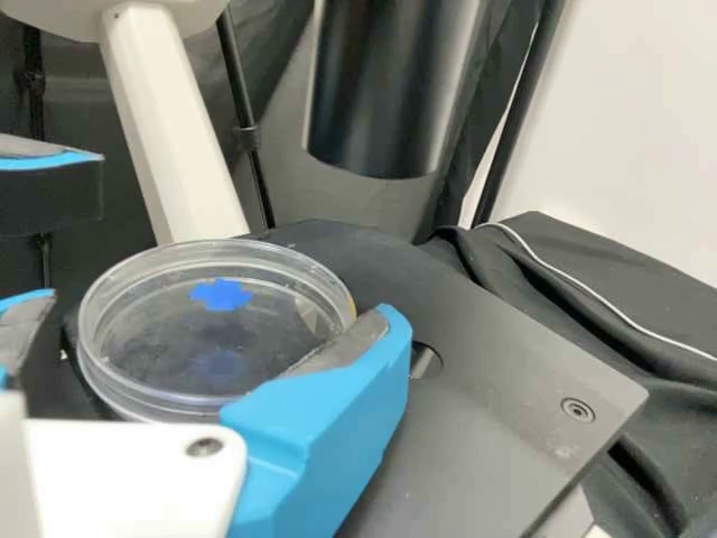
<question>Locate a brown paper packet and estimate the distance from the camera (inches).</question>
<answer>Not in the image</answer>
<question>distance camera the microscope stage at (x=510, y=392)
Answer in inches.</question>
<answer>7.5 inches</answer>
